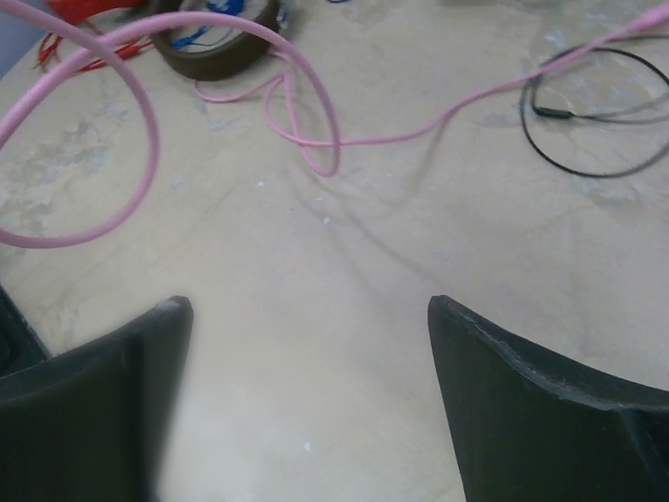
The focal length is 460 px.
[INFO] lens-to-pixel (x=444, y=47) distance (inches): 15.6
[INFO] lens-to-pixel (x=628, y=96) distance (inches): 13.3
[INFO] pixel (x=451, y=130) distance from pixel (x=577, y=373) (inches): 12.0
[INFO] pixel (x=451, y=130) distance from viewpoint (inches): 14.3
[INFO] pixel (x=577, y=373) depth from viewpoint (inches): 3.3
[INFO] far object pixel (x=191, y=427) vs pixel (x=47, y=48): pixel (x=47, y=48)
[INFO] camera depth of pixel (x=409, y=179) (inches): 14.0
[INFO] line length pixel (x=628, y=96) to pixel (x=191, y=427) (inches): 15.7
